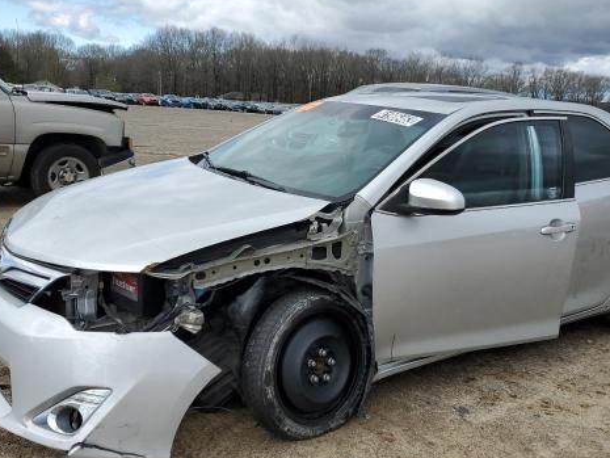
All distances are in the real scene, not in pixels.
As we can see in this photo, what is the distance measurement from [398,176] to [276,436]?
136 cm

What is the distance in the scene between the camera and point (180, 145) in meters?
17.9

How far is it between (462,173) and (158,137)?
1797 cm

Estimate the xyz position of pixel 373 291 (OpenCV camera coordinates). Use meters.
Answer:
(0.32, 0.30, 3.31)

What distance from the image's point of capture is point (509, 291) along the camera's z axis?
3759mm

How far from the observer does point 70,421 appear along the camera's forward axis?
2.72m

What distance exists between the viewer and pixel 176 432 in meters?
2.93

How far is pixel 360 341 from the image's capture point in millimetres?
3314

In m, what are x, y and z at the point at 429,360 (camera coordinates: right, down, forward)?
(0.66, 0.69, 3.67)

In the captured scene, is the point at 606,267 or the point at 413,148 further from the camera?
the point at 606,267

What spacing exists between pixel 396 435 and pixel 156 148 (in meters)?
13.5

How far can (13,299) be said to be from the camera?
9.84 ft

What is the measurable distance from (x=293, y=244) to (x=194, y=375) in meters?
0.72

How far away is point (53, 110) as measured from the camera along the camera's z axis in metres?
8.20

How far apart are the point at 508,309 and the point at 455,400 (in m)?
0.58

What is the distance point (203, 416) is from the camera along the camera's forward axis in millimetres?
3408

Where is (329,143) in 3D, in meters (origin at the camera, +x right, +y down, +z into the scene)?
(0.14, -0.48, 3.98)

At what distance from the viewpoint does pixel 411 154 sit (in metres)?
3.56

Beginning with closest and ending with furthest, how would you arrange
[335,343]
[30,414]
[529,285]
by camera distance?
[30,414]
[335,343]
[529,285]

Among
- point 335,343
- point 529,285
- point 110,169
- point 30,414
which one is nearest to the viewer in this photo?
point 30,414

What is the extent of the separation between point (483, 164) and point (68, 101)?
6096mm

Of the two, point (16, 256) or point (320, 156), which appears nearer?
point (16, 256)

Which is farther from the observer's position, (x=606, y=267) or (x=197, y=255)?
(x=606, y=267)
